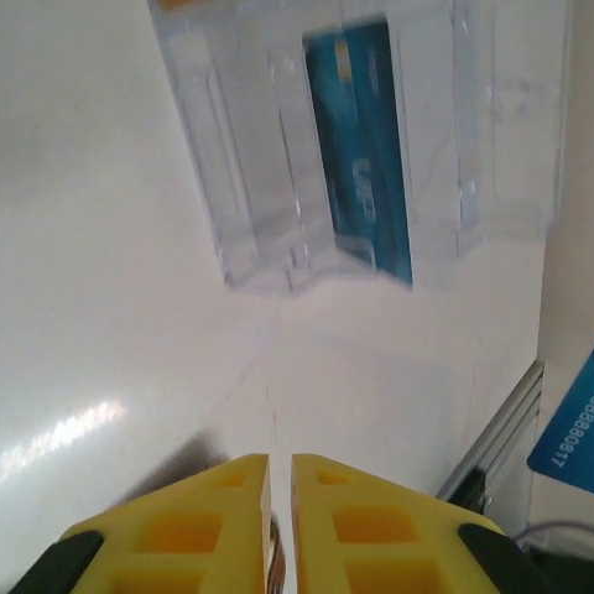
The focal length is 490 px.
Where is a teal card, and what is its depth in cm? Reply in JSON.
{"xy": [359, 149], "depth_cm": 17.2}
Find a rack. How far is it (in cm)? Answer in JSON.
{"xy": [248, 186], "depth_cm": 20.3}
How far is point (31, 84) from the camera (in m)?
0.14
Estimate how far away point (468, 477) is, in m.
0.47
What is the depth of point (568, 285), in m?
0.57
